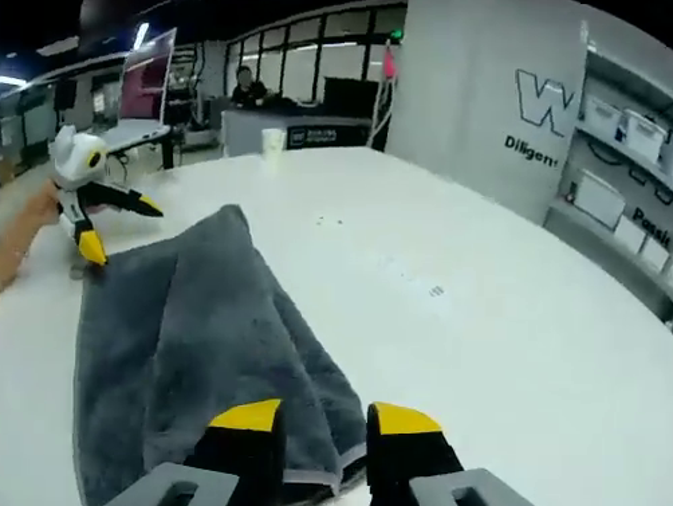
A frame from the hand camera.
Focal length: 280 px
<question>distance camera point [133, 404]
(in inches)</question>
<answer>5.9 inches</answer>
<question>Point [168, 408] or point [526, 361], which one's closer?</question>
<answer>Point [168, 408]</answer>
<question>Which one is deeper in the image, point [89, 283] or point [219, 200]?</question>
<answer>Point [219, 200]</answer>
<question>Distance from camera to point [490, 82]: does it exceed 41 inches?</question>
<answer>Yes</answer>
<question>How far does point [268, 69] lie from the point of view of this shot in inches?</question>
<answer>176.3 inches</answer>
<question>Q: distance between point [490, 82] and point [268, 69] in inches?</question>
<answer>165.8 inches</answer>
